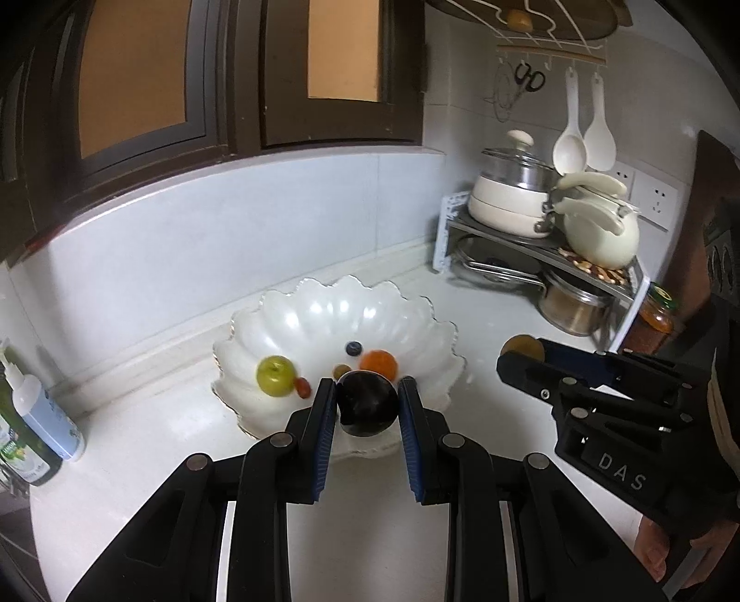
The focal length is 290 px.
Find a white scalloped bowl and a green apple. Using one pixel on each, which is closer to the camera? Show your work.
White scalloped bowl: at (309, 324), depth ≈ 40.5 cm
Green apple: at (276, 371), depth ≈ 29.8 cm
Compare the depths: 29.8 < 40.5
Closer to the camera: green apple
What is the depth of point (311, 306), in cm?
41.0
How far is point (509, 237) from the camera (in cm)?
42.7
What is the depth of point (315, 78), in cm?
34.3
